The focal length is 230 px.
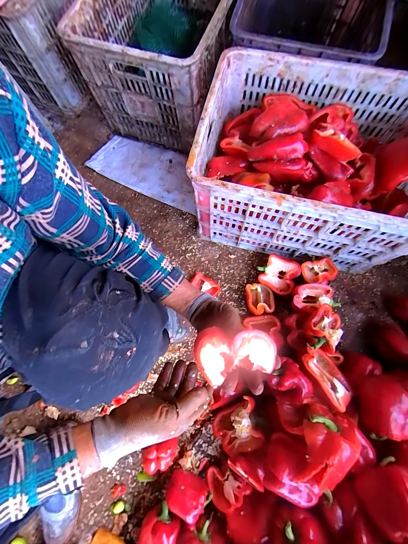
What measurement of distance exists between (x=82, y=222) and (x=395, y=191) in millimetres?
652

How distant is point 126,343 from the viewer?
0.612ft

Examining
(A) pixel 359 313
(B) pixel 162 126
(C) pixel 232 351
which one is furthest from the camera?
(B) pixel 162 126

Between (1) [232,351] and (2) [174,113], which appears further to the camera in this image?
(2) [174,113]

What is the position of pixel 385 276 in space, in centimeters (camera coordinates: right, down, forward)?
(52.3, 1.2, 67.2)

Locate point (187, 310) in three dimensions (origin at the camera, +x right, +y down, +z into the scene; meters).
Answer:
(-0.030, 0.070, 0.421)

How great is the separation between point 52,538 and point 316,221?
87.3 centimetres

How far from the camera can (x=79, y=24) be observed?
593mm

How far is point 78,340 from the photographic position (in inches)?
6.72

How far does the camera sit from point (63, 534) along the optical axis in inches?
19.82

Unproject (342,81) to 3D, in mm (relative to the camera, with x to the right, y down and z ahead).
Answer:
(297, -407, 499)

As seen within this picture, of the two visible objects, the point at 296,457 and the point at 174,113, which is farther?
the point at 174,113

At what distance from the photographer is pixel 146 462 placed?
0.50m

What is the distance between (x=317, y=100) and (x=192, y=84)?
11.79 inches

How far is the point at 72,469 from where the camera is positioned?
25.8cm

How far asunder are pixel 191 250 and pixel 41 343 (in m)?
0.55

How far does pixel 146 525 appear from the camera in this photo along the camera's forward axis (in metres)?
0.48

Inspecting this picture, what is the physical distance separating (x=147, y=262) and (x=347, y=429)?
456mm

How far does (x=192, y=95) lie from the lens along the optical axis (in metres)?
0.57

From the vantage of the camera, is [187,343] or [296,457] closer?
[296,457]

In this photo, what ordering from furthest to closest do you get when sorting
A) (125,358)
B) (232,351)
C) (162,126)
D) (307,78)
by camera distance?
1. (162,126)
2. (307,78)
3. (232,351)
4. (125,358)

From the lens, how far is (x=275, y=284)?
0.64 metres

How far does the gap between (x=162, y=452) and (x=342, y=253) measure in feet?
2.00
